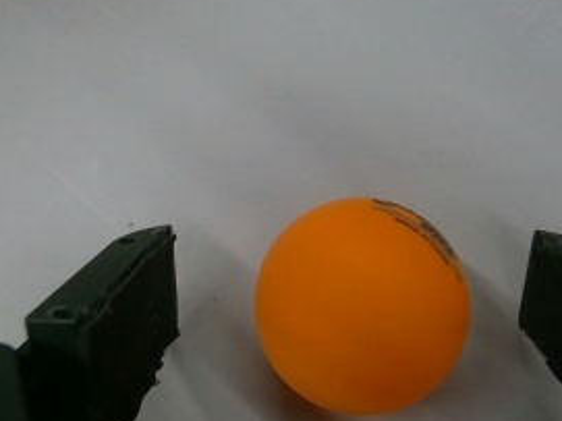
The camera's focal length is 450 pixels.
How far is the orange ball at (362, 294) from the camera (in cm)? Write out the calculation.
True span ≈ 3.8 cm
Edge pixels: (362, 198), (362, 413)
Span in pixels = 413 − 198 = 215 px
Distance from the camera = focal length × true span / span in pixels = 450 × 3.8 / 215 = 8.0 cm
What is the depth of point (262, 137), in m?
0.130
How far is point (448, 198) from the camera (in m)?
0.120
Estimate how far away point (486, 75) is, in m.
0.139
